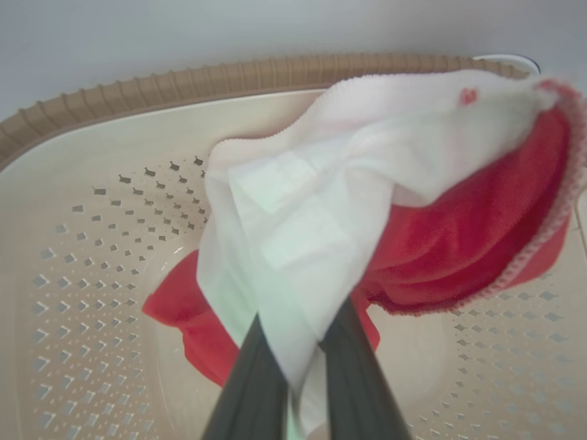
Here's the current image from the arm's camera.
State how much farther from the camera pixel x=501, y=299 is than pixel x=208, y=61. Answer in centimetres. Roughly is fine.

~5 cm.

Could you estimate how far pixel x=12, y=417 is from the camera, in centimetres? Roughly is fine.

~15 cm.

What's the z-distance of pixel x=518, y=362 from the camera, in centimetres? Roughly is fine.

~16 cm.

please estimate depth for pixel x=558, y=338
Answer in centimetres. Roughly is fine.

~14 cm.

Compared with pixel x=26, y=417, is pixel x=171, y=421 farther from the camera?

Yes.

